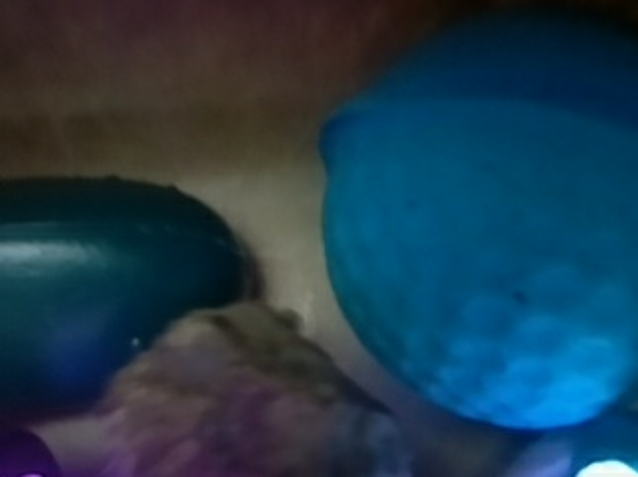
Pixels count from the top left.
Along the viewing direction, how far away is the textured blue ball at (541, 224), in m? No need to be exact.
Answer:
0.05
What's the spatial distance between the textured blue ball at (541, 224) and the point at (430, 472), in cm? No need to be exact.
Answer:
4
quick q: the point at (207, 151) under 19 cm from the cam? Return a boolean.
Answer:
True
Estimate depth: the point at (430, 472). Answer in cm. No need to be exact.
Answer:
8
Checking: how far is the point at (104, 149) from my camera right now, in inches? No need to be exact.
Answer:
3
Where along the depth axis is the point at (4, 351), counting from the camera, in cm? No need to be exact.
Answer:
6
